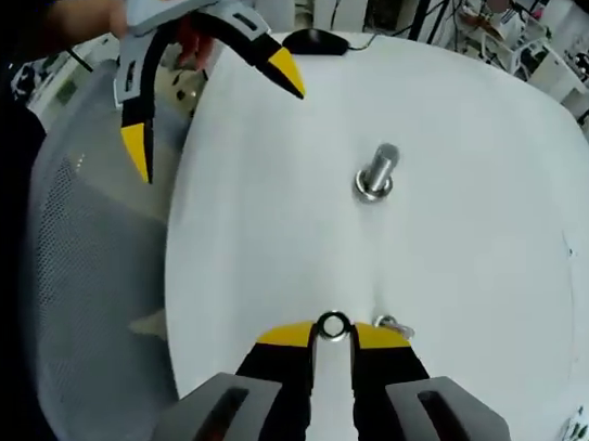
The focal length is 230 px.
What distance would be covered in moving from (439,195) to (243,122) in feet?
0.817

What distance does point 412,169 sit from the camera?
8.97 inches

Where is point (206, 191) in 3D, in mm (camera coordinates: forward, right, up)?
(239, -97, 32)

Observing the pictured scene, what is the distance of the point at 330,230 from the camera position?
0.213 meters

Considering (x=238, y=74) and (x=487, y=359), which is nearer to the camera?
(x=487, y=359)

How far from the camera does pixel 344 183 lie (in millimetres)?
228

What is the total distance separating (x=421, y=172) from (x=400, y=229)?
0.076 meters

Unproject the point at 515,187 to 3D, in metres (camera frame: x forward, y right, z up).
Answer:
(0.210, 0.309, 0.050)

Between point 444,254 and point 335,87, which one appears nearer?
point 444,254

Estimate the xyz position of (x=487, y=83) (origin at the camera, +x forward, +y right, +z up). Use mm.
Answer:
(286, 389, 296)

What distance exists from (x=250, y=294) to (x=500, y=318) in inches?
10.76

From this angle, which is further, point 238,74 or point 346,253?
point 238,74

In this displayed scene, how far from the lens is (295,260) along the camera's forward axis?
20.6 cm

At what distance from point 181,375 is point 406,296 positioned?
240 mm

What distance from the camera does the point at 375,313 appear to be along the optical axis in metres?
0.184

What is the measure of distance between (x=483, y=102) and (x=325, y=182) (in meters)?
0.349

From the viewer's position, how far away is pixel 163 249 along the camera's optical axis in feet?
0.768

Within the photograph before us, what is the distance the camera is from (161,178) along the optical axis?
0.816ft

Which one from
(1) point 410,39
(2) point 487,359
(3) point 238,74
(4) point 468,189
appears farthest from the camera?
(1) point 410,39

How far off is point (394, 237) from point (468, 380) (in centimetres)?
18.5

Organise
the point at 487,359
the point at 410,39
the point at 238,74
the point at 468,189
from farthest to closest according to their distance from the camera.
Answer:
1. the point at 410,39
2. the point at 238,74
3. the point at 468,189
4. the point at 487,359

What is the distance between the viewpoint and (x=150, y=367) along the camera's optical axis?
168 mm

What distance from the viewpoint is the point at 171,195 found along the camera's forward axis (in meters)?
0.258
